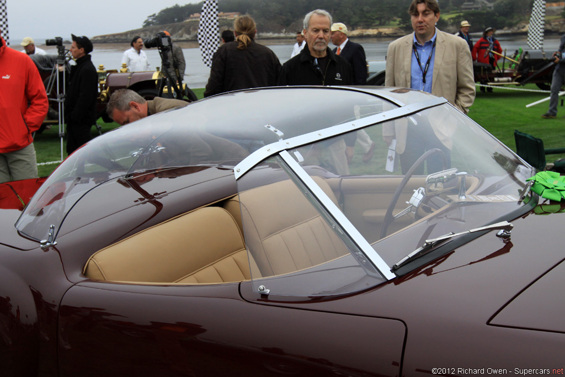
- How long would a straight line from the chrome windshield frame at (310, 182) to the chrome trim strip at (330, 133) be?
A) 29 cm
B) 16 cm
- A) 29 cm
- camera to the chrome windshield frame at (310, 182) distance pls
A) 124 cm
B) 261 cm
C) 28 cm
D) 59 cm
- B) 261 cm
